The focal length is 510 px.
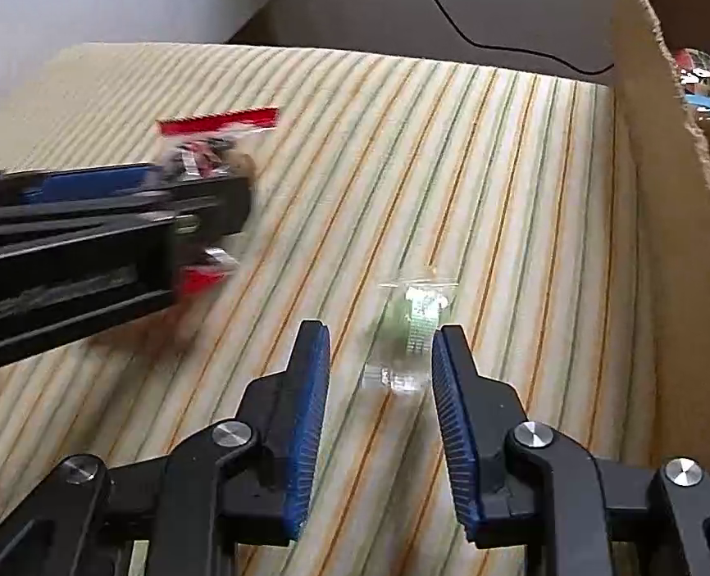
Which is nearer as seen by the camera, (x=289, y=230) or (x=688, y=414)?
(x=688, y=414)

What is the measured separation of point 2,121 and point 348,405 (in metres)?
0.287

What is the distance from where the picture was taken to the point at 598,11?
1.355 ft

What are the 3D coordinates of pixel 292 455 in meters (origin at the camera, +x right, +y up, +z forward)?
(-0.010, -0.028, 0.080)

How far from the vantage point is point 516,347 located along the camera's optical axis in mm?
140

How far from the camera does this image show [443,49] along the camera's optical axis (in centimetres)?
51.2

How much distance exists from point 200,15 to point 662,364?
20.16 inches

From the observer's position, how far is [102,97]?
0.801ft

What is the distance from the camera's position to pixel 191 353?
15.5cm

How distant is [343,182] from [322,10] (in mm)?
464

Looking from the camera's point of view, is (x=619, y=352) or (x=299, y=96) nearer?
(x=619, y=352)

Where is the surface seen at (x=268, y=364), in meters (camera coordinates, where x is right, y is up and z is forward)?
(-0.026, -0.023, 0.149)

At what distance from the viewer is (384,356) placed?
0.476 ft

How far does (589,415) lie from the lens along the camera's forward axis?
125 millimetres

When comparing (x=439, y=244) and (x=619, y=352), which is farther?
(x=439, y=244)

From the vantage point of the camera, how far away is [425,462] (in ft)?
0.418

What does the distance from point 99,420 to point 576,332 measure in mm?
150

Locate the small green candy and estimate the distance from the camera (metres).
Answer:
[413, 329], 0.143 metres
